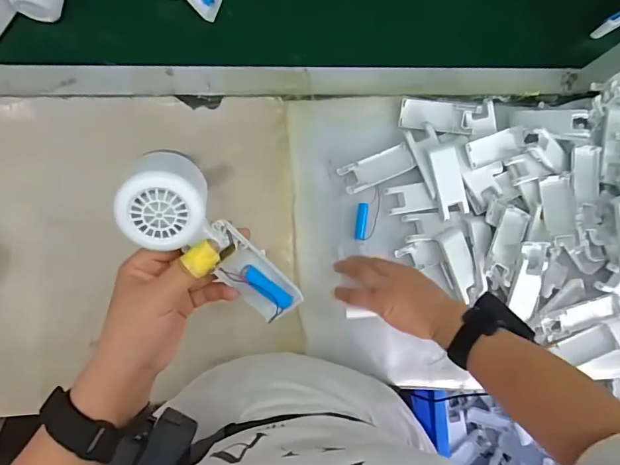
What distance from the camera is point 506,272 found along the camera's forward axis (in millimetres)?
575

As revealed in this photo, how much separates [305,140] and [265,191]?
88 millimetres

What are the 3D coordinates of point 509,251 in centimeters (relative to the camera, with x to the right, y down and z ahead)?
(26.5, 2.5, 59.1)

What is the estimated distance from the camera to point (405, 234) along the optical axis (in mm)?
602

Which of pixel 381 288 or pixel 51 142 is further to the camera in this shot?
pixel 51 142

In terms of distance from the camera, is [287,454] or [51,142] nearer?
[287,454]

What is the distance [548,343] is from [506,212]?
0.185 m

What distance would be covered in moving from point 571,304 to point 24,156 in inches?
29.55

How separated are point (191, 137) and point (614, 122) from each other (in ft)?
1.860

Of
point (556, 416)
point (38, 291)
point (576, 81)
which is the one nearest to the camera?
point (556, 416)

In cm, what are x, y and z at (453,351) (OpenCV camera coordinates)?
(15.2, 12.6, 47.0)

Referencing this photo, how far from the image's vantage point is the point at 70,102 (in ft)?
1.867

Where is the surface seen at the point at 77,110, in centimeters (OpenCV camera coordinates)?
(-29.9, -15.7, 57.1)

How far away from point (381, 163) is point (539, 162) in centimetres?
21.0

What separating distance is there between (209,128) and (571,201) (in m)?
0.489

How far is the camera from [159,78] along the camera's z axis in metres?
0.593

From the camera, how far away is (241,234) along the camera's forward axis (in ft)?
1.140

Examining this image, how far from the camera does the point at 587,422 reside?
366 millimetres

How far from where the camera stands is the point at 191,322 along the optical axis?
549 millimetres

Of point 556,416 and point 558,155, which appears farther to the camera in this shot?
point 558,155

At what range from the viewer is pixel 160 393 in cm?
54.9

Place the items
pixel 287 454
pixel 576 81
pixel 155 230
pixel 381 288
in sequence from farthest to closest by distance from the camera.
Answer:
1. pixel 576 81
2. pixel 381 288
3. pixel 155 230
4. pixel 287 454

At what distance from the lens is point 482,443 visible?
794 mm
